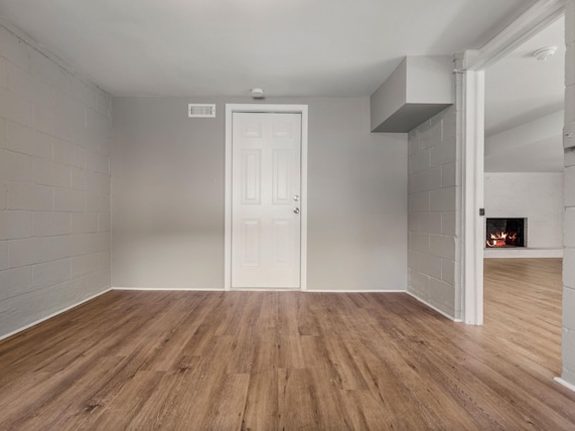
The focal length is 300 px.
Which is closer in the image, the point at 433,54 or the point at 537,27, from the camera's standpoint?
the point at 537,27

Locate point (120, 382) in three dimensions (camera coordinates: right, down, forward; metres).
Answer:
(-0.89, 0.88, 1.54)

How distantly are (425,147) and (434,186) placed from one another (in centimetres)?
46

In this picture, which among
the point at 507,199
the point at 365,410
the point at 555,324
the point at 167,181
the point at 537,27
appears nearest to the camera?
the point at 365,410

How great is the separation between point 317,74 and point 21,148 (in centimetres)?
260

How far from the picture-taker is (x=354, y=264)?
3.51 m

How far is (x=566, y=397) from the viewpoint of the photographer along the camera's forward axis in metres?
1.51

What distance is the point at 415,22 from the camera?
2.15 meters

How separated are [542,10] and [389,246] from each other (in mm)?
2338

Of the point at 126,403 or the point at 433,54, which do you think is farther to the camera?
the point at 433,54

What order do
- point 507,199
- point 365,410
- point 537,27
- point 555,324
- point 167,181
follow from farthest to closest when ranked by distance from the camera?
point 507,199 > point 167,181 > point 555,324 > point 537,27 > point 365,410

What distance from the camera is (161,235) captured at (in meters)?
3.44

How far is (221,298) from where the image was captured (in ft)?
10.3

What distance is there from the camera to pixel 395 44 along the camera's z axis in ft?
7.95

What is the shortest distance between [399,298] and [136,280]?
9.84 feet

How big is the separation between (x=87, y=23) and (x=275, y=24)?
1370 millimetres

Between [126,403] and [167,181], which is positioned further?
[167,181]

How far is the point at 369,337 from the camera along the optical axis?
2180mm

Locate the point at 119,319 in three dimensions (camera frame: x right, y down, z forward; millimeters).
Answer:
(-1428, 883, 2456)

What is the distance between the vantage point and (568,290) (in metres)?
1.64

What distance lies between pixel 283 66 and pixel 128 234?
2534 millimetres

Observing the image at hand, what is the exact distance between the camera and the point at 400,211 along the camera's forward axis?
353 centimetres

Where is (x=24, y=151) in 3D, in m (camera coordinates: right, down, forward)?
(-2.05, -0.50, 2.23)
